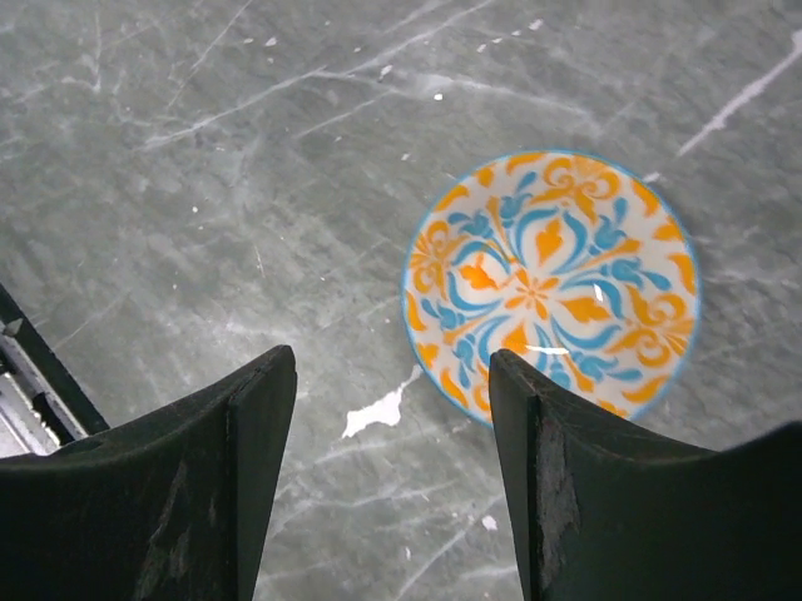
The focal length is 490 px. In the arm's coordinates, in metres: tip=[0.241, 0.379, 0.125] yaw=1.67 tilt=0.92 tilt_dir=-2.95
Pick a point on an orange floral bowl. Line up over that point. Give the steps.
Orange floral bowl: at (549, 257)
Where the gripper would land: (419, 342)
Error right in the image ≈ 0.061 m
Error up in the image ≈ 0.041 m
Image right, in the arm's axes = (cos(yaw), sin(yaw)) = (cos(1.67), sin(1.67)) = (-0.099, 0.995)
Image up, in the arm's axes = (-sin(yaw), cos(yaw)) = (-0.995, -0.099)
Move = error right * image right + error up * image up = 0.061 * (-0.099, 0.995) + 0.041 * (-0.995, -0.099) = (-0.047, 0.057) m
Goal = tip + move = (0.241, 0.379) + (-0.047, 0.057) = (0.194, 0.436) m
Distance to move = sqrt((-0.047)^2 + 0.057^2) = 0.074 m
Lined up before moving (within 0.02 m)? 0.074 >= 0.02, so no
